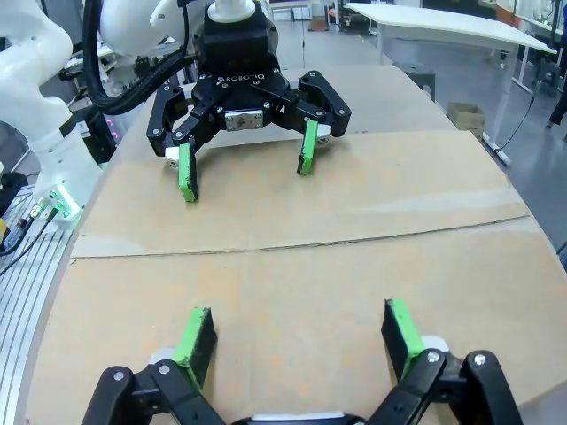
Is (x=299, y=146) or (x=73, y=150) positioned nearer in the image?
(x=299, y=146)

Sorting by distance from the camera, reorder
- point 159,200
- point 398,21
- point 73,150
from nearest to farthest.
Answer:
1. point 159,200
2. point 73,150
3. point 398,21

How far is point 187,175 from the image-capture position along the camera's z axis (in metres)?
0.217

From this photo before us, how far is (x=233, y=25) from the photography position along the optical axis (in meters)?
0.223

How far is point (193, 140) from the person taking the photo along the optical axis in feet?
0.762

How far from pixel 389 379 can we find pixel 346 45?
13.665 ft

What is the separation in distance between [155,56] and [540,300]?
6.801ft

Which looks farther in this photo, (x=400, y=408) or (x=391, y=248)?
(x=391, y=248)

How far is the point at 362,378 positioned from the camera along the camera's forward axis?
0.405 feet

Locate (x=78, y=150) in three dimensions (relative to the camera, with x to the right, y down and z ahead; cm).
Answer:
(-41.9, -14.1, 55.0)

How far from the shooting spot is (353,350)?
0.437 feet

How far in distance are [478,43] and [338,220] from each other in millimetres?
1554

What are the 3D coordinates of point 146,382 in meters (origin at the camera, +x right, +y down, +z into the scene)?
(-0.048, 0.057, 0.095)

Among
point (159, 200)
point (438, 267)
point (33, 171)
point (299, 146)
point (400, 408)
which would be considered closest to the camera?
point (400, 408)

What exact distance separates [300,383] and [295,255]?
0.070m

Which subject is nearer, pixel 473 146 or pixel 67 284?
pixel 67 284

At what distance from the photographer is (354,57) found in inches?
124.96

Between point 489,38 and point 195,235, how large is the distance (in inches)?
64.15

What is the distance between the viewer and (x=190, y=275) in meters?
0.169

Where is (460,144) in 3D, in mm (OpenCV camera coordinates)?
(154, -66, 247)

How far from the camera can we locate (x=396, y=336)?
4.60 inches

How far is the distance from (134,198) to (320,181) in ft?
0.455

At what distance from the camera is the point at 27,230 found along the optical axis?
1.814ft
